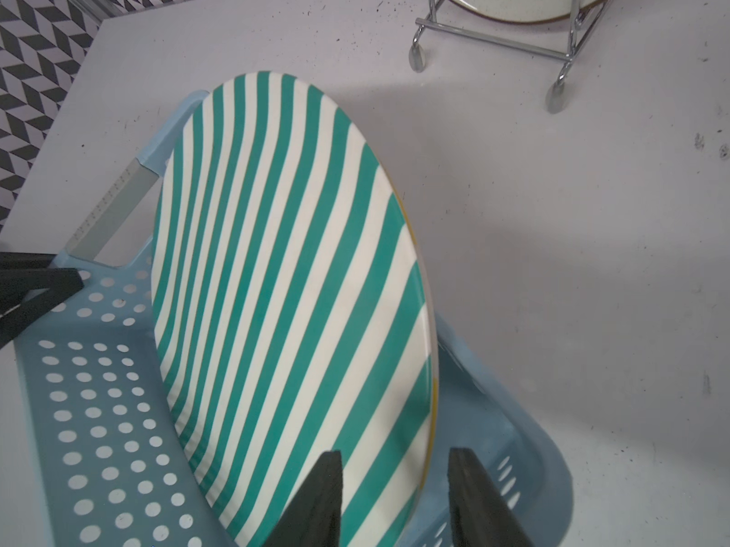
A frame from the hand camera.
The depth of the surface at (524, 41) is 22.9 cm.
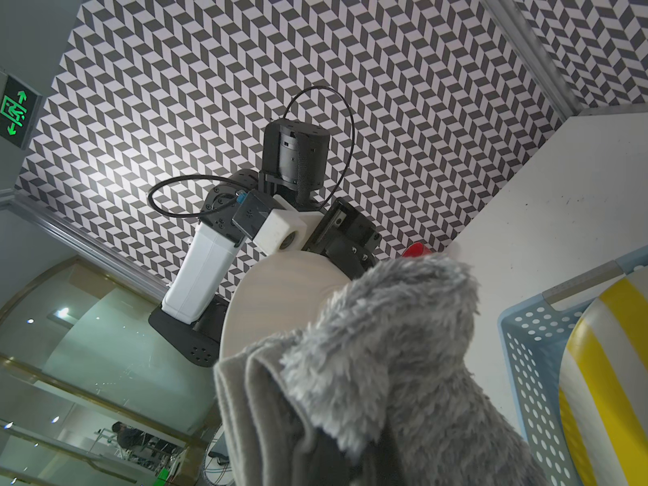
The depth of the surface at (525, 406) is 28.9 cm.
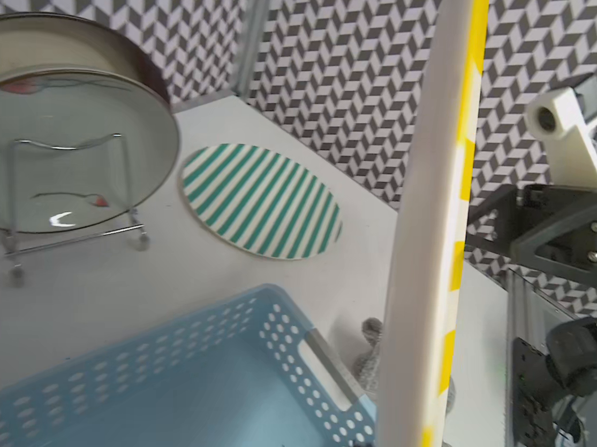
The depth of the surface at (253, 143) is 72.0 cm.
